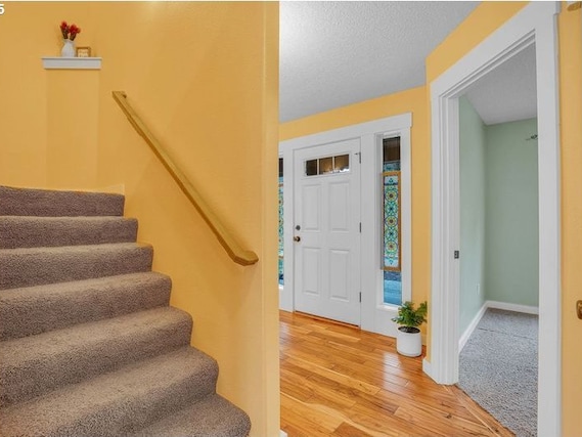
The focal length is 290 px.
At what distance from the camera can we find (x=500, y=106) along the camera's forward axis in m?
3.42

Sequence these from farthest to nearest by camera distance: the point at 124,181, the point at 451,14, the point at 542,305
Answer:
1. the point at 124,181
2. the point at 451,14
3. the point at 542,305

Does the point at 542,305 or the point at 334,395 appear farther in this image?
the point at 334,395

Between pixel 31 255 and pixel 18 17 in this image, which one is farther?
pixel 18 17

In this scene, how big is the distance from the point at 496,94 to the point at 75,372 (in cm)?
406

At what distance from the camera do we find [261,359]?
132cm

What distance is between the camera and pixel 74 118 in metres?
2.61

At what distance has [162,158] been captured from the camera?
1635 mm

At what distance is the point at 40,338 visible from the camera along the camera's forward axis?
126 cm

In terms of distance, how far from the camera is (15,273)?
1.38 m

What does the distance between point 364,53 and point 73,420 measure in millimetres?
2700

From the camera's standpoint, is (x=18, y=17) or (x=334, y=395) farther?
(x=18, y=17)

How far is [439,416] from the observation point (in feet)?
5.89

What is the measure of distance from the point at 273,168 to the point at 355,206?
81.7 inches

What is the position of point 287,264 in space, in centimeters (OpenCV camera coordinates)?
(-5, 60, 381)

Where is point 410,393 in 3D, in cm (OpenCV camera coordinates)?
(82, 120, 202)

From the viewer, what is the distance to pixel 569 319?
1.20 metres

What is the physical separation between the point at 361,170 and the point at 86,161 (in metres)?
2.71

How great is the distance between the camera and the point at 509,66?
2.48 m

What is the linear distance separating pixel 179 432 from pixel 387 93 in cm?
318

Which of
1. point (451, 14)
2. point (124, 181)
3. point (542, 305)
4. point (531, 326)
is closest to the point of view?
point (542, 305)

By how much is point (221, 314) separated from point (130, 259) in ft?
2.50

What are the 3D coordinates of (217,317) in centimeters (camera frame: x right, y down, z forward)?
(-39, 52, 152)
